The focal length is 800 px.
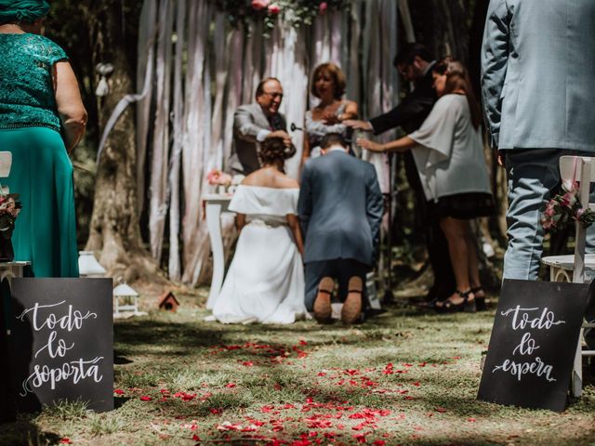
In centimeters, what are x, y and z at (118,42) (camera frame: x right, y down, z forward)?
(-161, -163, 722)

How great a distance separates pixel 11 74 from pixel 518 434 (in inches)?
101

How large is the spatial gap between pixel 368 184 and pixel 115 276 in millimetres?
2242

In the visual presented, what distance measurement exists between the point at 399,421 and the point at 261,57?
5.17m

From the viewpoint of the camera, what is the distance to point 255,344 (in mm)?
4797

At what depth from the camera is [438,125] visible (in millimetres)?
6148

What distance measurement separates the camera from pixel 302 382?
3.67 metres

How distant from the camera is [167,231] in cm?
752

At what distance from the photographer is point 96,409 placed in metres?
3.02

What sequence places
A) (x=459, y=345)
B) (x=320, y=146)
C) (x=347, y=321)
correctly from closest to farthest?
(x=459, y=345) < (x=347, y=321) < (x=320, y=146)

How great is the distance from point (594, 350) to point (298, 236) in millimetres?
3121

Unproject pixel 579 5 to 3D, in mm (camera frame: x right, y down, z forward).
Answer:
(1230, -951, 3502)

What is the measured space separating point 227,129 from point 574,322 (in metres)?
4.89

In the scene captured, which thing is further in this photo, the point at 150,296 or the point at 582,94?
the point at 150,296

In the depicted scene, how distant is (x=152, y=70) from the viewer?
7.30m

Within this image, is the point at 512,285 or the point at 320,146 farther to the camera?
the point at 320,146

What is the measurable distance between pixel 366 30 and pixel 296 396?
190 inches

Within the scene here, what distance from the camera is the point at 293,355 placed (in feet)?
14.5

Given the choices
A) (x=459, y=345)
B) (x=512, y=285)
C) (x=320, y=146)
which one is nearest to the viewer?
(x=512, y=285)

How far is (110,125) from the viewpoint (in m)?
7.11

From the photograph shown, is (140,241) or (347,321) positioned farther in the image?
(140,241)

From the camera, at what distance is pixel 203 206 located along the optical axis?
275 inches

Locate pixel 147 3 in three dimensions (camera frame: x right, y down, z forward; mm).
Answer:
(-1353, -1982, 7238)
